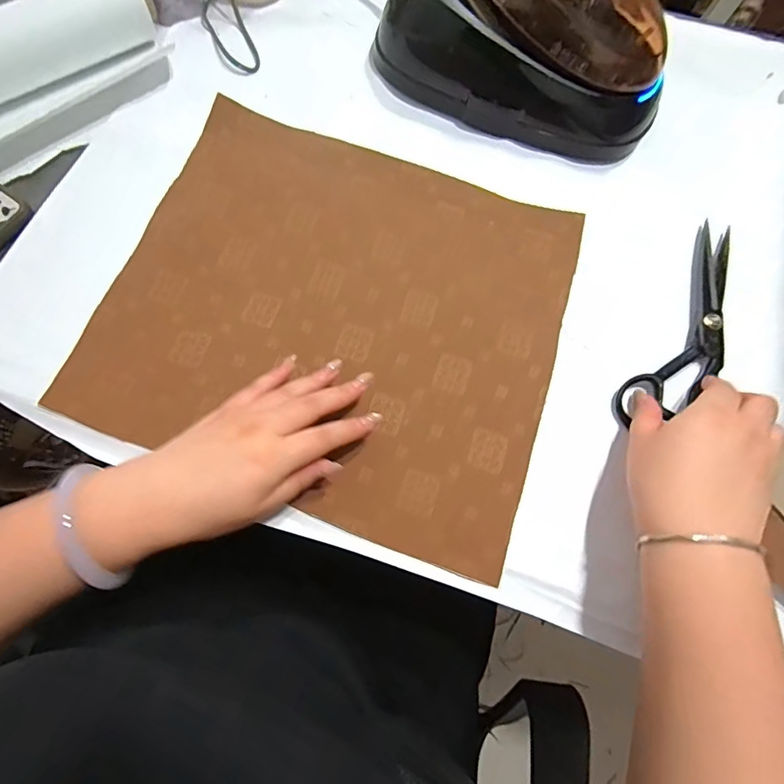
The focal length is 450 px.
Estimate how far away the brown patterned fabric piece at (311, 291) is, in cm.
41.9
